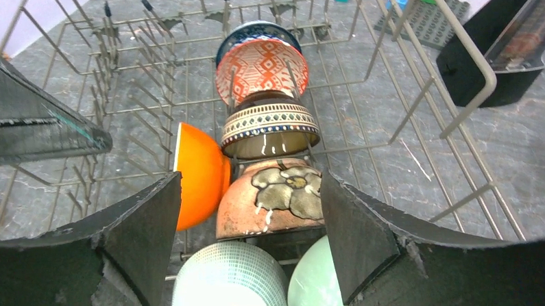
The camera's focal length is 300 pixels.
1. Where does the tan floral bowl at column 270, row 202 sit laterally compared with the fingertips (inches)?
right: 0.6 inches
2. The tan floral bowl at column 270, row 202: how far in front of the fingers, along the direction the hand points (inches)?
approximately 1.2 inches
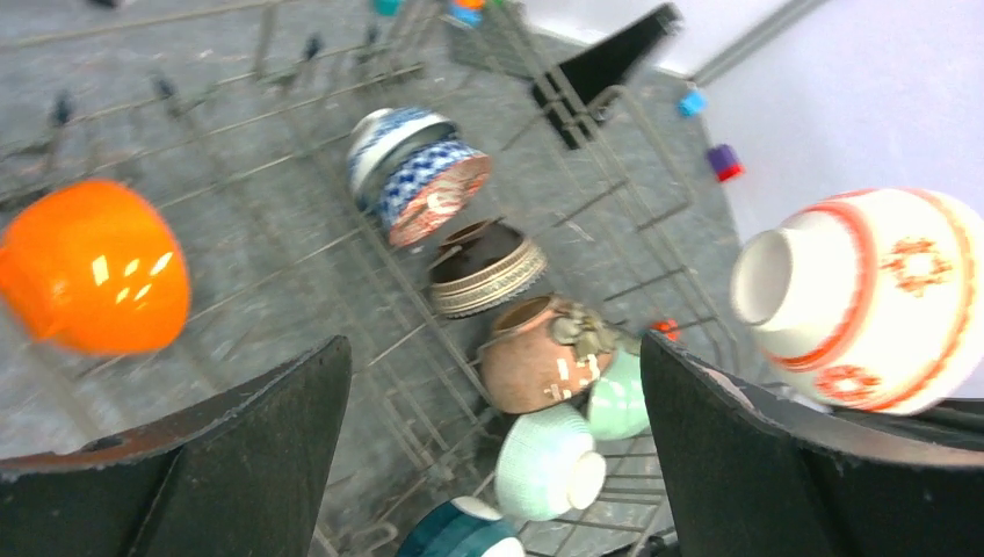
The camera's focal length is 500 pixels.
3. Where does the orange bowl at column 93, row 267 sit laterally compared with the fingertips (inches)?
left: 9.0 inches
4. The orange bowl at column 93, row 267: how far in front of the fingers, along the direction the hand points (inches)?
approximately 4.2 inches
